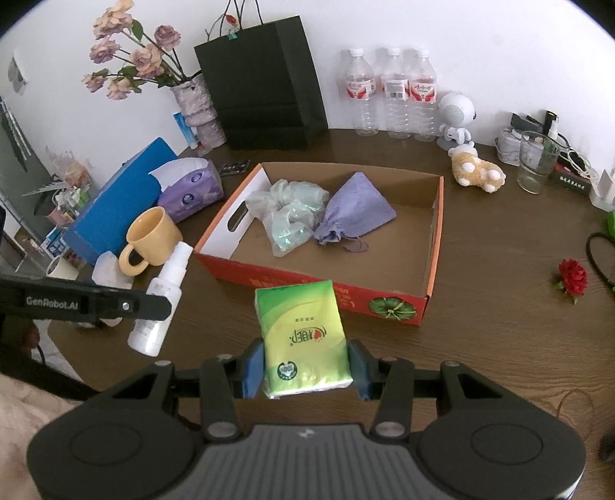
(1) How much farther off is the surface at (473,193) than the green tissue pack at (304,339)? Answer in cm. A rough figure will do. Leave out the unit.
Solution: 31
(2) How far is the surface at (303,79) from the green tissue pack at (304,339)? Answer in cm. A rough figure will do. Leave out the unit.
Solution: 62
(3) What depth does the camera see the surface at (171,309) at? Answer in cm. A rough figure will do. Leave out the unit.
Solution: 20
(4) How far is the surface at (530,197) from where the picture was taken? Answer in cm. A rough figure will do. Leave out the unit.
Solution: 43
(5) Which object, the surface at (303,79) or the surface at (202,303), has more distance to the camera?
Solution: surface at (303,79)
